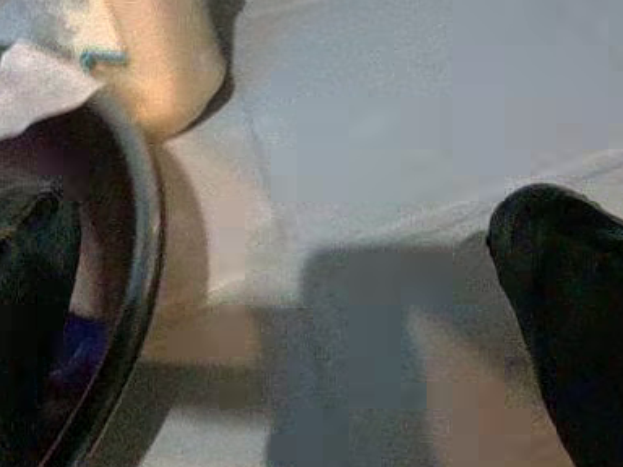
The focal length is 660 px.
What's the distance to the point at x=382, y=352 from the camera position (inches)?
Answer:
around 5.4 inches
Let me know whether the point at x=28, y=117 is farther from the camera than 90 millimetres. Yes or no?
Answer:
yes
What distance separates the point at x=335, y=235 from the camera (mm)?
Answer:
around 158 millimetres
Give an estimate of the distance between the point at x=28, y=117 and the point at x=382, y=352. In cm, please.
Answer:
around 9.0 centimetres
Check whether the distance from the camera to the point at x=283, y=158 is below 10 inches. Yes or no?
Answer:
yes
